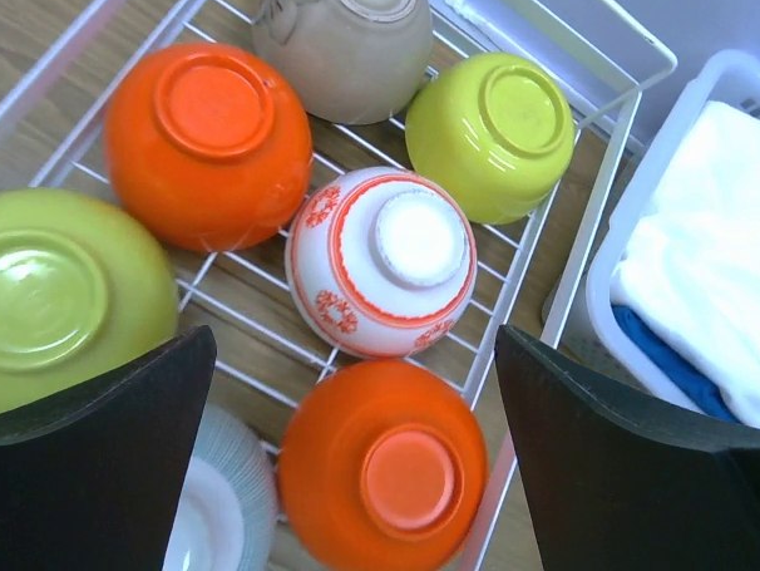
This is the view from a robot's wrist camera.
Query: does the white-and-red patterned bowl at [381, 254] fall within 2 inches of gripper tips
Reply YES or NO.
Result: NO.
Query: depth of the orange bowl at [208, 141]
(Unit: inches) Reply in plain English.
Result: The camera is 8.7 inches from the orange bowl at [208, 141].
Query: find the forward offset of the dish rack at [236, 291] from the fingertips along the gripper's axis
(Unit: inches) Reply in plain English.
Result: It's 4.4 inches.
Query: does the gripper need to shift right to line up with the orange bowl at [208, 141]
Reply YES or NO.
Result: NO.
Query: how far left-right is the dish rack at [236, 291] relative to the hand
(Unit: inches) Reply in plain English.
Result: About 3.1 inches to the left.
